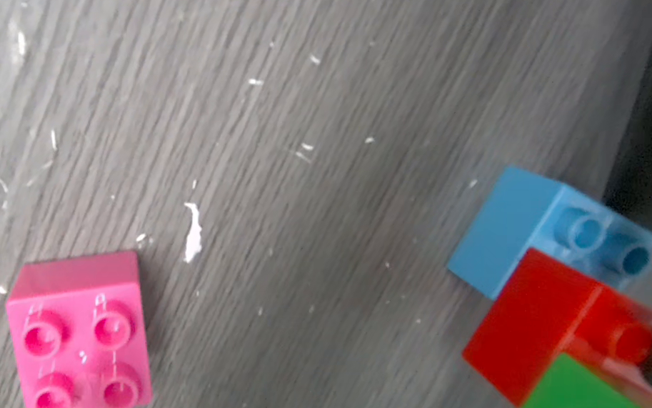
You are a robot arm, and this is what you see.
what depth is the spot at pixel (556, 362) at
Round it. 13 centimeters, roughly.
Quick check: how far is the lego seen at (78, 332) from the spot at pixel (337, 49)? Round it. Straight line: 9 centimeters.
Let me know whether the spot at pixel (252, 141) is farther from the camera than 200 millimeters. nope
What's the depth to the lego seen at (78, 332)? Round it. That's 10 centimeters.
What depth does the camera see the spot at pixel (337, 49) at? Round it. Approximately 13 centimeters.
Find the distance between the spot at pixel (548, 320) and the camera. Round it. Somewhere near 13 centimeters.
